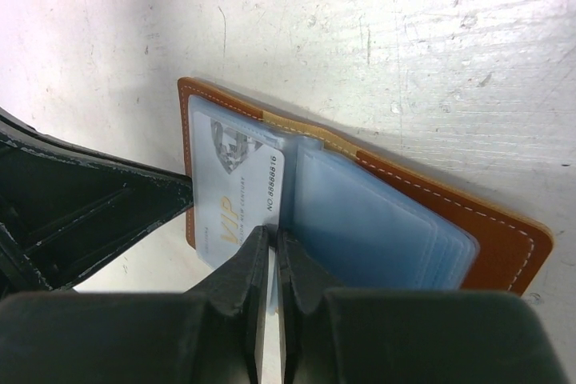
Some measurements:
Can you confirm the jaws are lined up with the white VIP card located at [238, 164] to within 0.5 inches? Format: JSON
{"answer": false}
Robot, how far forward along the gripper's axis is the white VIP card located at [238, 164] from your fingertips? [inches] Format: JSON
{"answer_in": 0.9}
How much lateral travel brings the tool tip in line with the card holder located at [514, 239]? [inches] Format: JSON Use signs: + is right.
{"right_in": 2.7}
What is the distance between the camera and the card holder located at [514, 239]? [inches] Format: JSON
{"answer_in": 3.8}
